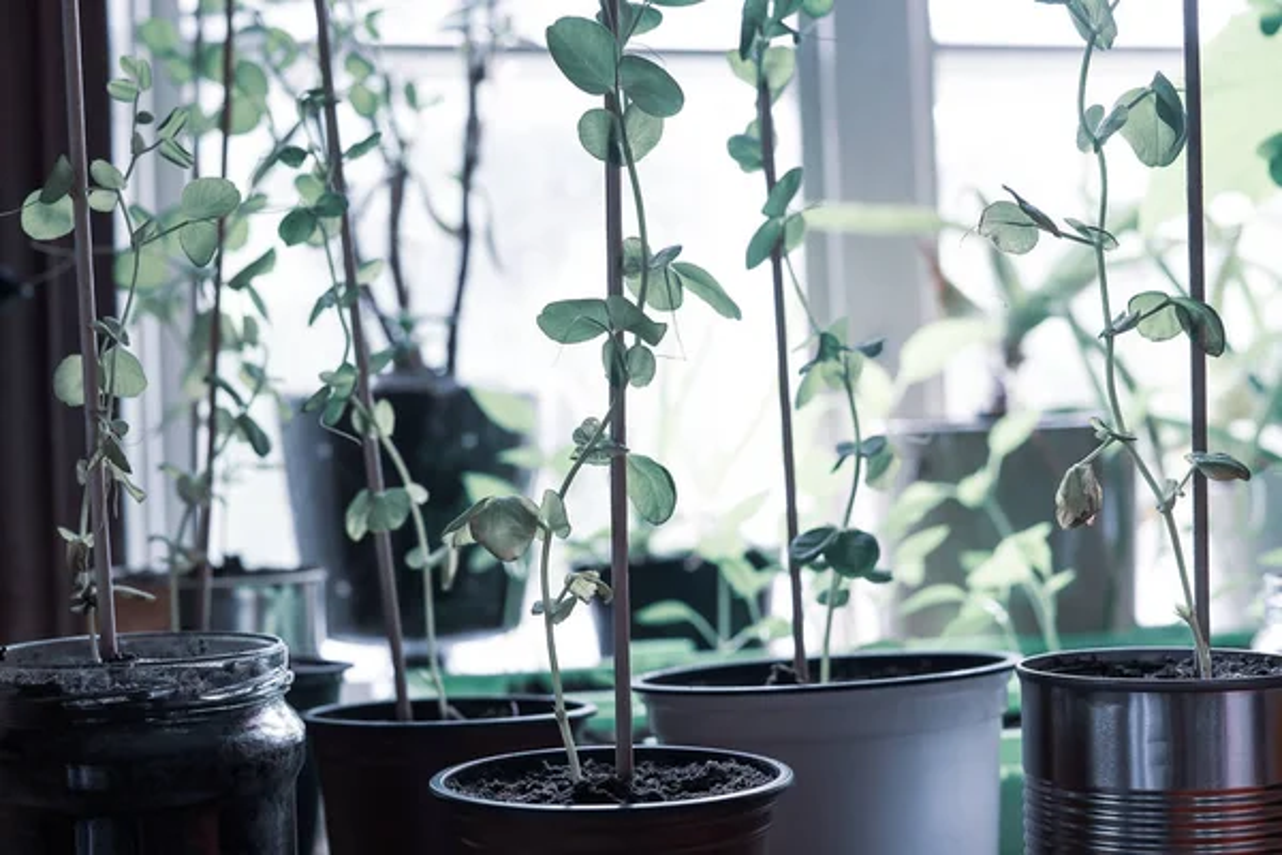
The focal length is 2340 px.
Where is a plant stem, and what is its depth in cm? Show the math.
Pixel: (1112, 390)
Endpoints: (1090, 39), (1206, 676)
Size in pixels = sqrt((1206 - 1090)^2 + (676 - 39)^2) = 647 px
Actual size: about 17.1 cm
Distance = focal length * actual size / size in pixels = 2340 * 17.1 / 647 = 61.8 cm
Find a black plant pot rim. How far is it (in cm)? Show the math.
Pixel: (761, 667)
Endpoints: (633, 685), (1018, 659)
Size in pixels = sqrt((1018 - 633)^2 + (685 - 659)^2) = 386 px
Actual size: about 11.8 cm
Distance = focal length * actual size / size in pixels = 2340 * 11.8 / 386 = 71.5 cm
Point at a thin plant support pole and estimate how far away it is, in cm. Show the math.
Pixel: (783, 381)
Endpoints: (761, 73), (804, 680)
Size in pixels = sqrt((804 - 761)^2 + (680 - 73)^2) = 609 px
Actual size: about 18.4 cm
Distance = focal length * actual size / size in pixels = 2340 * 18.4 / 609 = 70.7 cm
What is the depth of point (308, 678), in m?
0.78
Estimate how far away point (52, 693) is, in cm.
59.3
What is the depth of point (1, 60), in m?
0.89
